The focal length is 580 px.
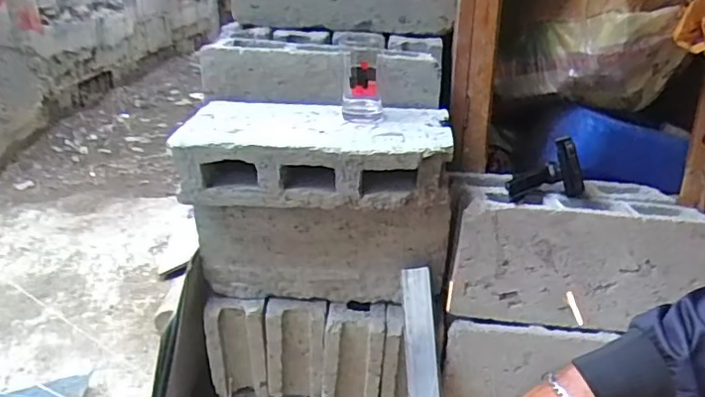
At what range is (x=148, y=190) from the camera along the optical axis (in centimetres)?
235.6

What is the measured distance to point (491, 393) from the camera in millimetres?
923

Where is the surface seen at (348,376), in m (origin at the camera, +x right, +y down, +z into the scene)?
(-0.006, 0.308, 0.991)

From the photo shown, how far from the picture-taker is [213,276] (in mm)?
964

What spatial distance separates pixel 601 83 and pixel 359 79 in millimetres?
446

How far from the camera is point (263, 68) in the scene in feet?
3.17

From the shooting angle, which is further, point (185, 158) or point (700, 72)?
point (700, 72)

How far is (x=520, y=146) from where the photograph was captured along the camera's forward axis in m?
1.35

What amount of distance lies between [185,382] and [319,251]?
0.36 m

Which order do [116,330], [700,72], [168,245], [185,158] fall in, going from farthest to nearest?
[168,245] → [116,330] → [700,72] → [185,158]

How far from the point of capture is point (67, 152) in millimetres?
2627

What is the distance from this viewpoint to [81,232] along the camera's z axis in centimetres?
202.0

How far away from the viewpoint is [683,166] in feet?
3.41

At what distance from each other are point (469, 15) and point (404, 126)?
9.40 inches

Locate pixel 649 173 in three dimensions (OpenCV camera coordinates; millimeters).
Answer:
(558, -48, 1046)

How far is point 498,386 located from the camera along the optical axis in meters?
0.92

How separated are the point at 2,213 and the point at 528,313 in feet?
6.45

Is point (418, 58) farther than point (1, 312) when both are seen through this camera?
No

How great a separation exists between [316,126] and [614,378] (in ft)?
2.05

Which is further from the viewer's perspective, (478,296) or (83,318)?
(83,318)

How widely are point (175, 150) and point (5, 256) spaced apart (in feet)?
4.56

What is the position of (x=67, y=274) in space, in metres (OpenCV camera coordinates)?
(-0.850, 0.231, 1.821)

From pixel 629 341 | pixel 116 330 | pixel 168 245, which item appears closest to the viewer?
pixel 629 341
